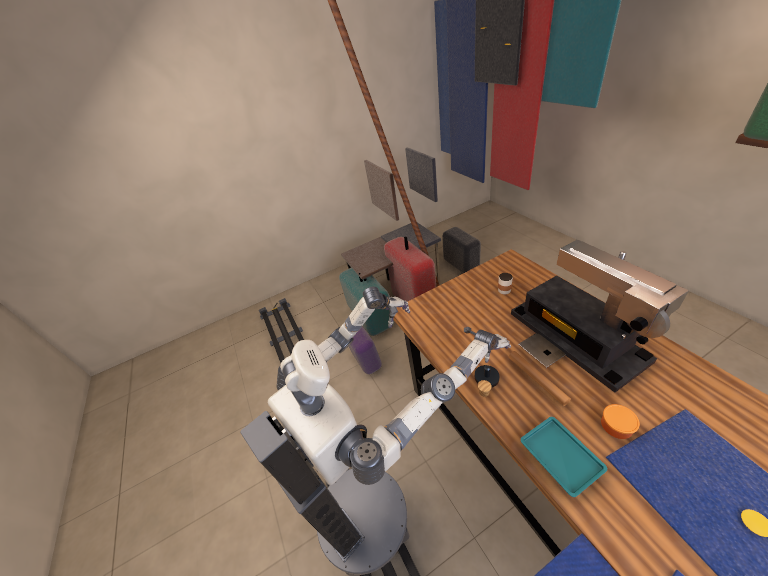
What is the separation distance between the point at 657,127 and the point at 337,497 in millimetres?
3257

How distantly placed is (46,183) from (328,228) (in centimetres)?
208.1

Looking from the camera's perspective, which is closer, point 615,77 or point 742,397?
point 742,397

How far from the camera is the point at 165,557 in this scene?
1.878m

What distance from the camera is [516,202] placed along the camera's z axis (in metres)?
3.975

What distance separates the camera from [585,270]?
1412mm

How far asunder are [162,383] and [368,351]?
1878 millimetres

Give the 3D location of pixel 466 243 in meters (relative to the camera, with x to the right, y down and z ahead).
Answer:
(0.764, -0.412, 3.094)

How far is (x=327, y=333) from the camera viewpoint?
3.002 meters

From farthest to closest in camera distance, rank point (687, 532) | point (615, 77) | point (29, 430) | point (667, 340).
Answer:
point (615, 77)
point (29, 430)
point (667, 340)
point (687, 532)

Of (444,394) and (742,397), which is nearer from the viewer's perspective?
(444,394)

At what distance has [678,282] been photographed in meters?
2.764

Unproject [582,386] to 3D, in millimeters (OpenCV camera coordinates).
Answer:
(852, 423, 1435)

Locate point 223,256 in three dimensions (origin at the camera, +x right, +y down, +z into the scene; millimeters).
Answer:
(-1477, -290, 3076)

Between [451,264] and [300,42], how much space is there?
2.269 meters

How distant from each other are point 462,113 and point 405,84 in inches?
23.14

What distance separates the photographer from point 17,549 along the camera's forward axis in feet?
5.942

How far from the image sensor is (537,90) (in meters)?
2.345

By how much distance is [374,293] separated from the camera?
1342mm

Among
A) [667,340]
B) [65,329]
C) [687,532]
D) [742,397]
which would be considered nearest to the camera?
[687,532]

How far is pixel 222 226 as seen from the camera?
2937mm

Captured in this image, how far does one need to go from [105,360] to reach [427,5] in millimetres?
4212

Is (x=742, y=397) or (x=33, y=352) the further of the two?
(x=33, y=352)
